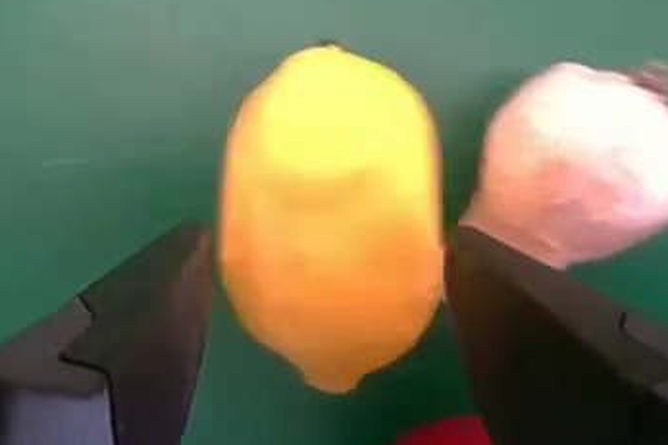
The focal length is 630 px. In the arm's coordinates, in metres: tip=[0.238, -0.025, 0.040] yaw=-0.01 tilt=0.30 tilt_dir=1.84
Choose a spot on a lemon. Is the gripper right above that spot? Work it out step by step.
Lemon: at (330, 212)
Where the gripper would land: (335, 244)
Gap right in the picture: about -0.001 m
Gap up in the picture: about 0.005 m
Picture right, in the arm's axes = (cos(yaw), sin(yaw)) = (cos(-0.01), sin(-0.01)) = (1.000, -0.010)
Picture up, in the arm's axes = (-sin(yaw), cos(yaw)) = (0.010, 1.000)
Move = gap right * picture right + gap up * picture up = -0.001 * (1.000, -0.010) + 0.005 * (0.010, 1.000) = (-0.001, 0.005) m
Target = tip + move = (0.238, -0.025) + (-0.001, 0.005) = (0.237, -0.020) m
Length of the move = sqrt((-0.001)^2 + 0.005^2) = 0.005 m
Lined up (within 0.02 m)? 0.005 < 0.02, so yes
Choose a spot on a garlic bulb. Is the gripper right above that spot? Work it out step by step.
Garlic bulb: at (586, 164)
Where the gripper would land: (335, 244)
Gap right in the picture: about 0.049 m
Gap up in the picture: about 0.012 m
Picture right, in the arm's axes = (cos(yaw), sin(yaw)) = (cos(-0.01), sin(-0.01)) = (1.000, -0.010)
Picture up, in the arm's axes = (-sin(yaw), cos(yaw)) = (0.010, 1.000)
Move = gap right * picture right + gap up * picture up = 0.049 * (1.000, -0.010) + 0.012 * (0.010, 1.000) = (0.049, 0.012) m
Target = tip + move = (0.238, -0.025) + (0.049, 0.012) = (0.287, -0.013) m
Length of the move = sqrt(0.049^2 + 0.012^2) = 0.050 m
Lined up (within 0.02 m)? 0.050 >= 0.02, so no
